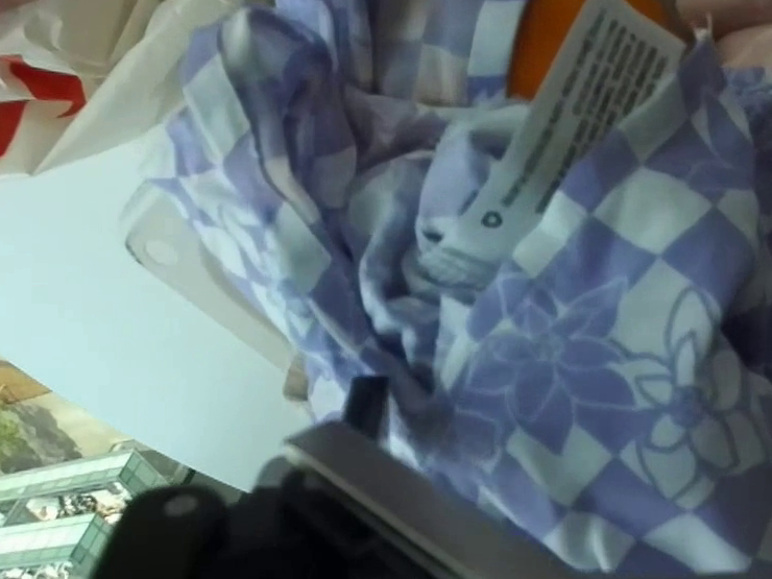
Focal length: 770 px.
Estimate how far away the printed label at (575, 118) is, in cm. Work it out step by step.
Real size ≈ 5.7 cm
Opposite edges: (469, 286), (642, 15)
Apparent size = √((642 - 469)² + (286 - 15)²) = 322 px
Depth = focal length × real size / apparent size = 770 × 5.7 / 322 = 13.6 cm
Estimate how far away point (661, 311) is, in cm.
12.3
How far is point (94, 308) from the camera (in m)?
0.566
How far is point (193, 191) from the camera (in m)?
0.165
